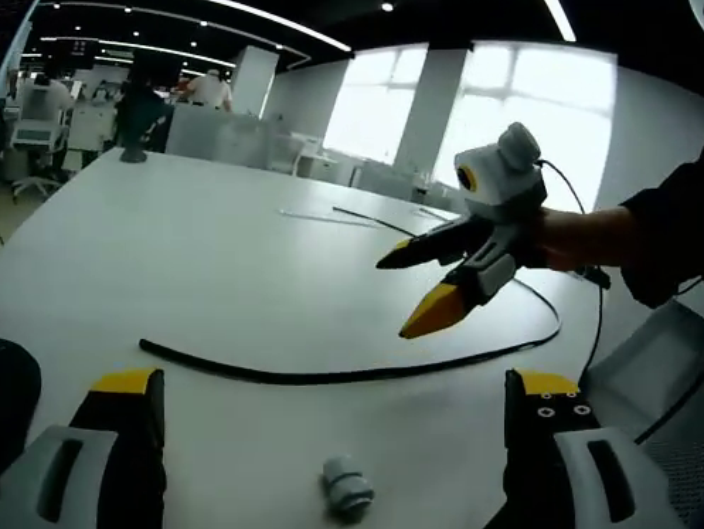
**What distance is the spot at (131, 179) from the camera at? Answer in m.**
0.501 meters.

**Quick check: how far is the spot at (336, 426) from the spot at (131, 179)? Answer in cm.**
63.5 centimeters.

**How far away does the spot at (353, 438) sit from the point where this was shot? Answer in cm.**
17.1 centimeters.

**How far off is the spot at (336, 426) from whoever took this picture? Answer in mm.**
177 millimeters.

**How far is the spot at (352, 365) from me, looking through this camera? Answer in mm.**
242 millimeters.

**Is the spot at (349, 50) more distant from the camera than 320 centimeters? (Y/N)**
Y.

